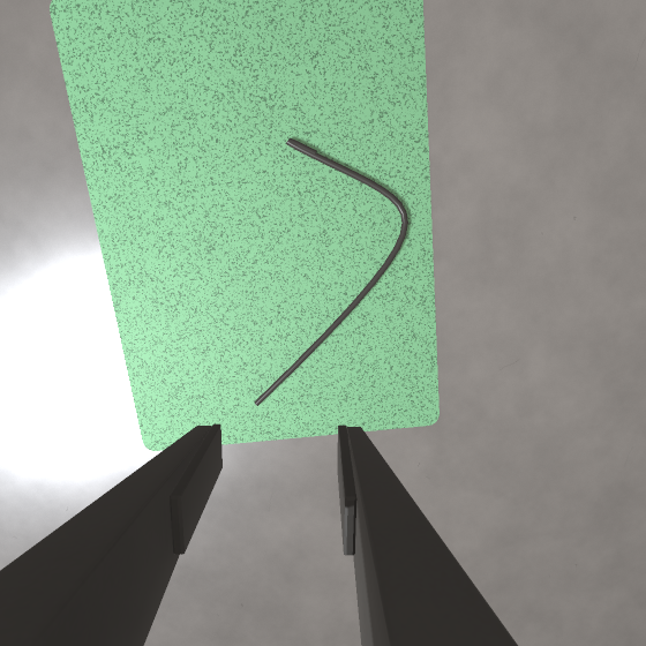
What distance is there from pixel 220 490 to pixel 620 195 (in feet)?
1.600

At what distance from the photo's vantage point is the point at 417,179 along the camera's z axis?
0.351 metres

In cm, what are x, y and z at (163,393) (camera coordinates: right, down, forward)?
(-16.1, 7.2, 39.3)

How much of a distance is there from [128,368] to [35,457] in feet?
0.482

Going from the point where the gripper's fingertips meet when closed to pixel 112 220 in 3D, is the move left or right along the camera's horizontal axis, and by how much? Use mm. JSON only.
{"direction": "left", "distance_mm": 182}

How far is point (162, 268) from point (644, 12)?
47.1 cm

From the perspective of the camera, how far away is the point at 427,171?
0.350m

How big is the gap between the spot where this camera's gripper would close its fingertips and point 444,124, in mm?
340

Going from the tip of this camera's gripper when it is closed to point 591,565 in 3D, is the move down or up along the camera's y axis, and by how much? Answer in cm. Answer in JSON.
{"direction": "down", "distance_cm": 24.2}

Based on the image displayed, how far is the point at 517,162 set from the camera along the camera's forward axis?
0.350 metres

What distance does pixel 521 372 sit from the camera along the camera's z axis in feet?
1.284

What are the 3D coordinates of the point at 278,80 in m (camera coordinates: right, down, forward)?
(-0.038, -0.208, 0.334)

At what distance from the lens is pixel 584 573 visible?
44.2cm

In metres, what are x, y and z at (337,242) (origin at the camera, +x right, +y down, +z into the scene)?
(0.013, -0.075, 0.362)

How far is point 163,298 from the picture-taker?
1.223ft

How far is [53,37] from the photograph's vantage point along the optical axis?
0.328m

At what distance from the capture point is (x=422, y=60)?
33.1 cm

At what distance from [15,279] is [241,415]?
25.1 centimetres

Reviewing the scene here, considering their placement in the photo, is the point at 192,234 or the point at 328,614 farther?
the point at 328,614

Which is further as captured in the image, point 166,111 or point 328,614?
point 328,614

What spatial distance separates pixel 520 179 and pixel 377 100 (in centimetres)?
14.7

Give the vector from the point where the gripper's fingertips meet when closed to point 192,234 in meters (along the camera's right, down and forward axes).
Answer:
(-0.110, -0.114, 0.259)

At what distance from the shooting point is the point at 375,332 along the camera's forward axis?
38.1cm

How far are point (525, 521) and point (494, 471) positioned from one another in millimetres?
74
